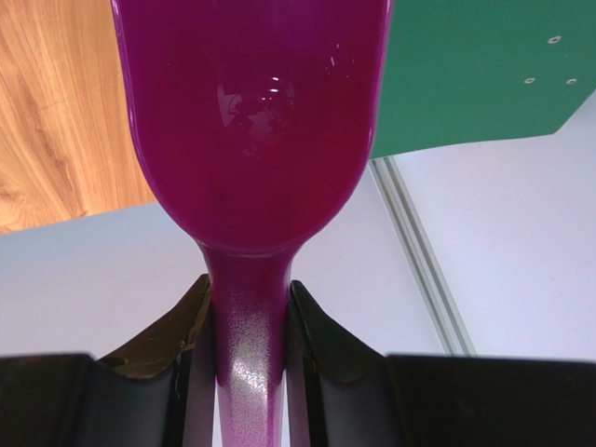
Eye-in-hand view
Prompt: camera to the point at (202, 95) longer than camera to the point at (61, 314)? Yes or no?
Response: No.

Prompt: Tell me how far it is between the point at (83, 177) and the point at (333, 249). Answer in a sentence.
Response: The vector from the point at (83, 177) to the point at (333, 249) has a length of 0.385m.

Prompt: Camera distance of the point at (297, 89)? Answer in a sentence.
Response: The distance between the camera and the point at (297, 89) comes out to 0.089m.

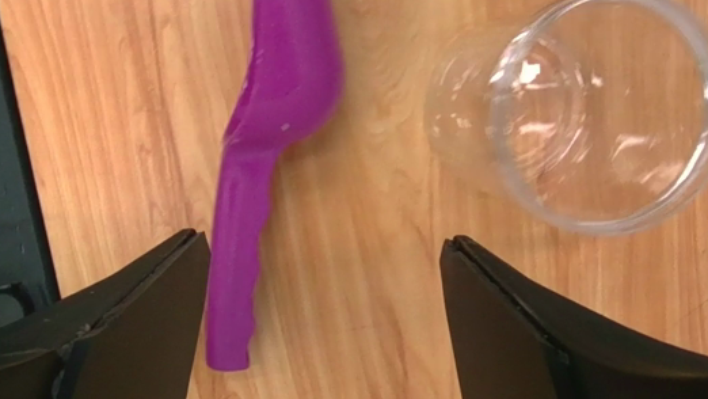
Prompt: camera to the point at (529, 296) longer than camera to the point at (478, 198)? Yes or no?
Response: No.

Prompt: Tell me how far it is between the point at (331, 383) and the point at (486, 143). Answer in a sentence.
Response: The vector from the point at (331, 383) to the point at (486, 143) has a length of 0.166m.

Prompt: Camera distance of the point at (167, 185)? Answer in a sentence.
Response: The distance between the camera and the point at (167, 185) comes out to 0.281m.

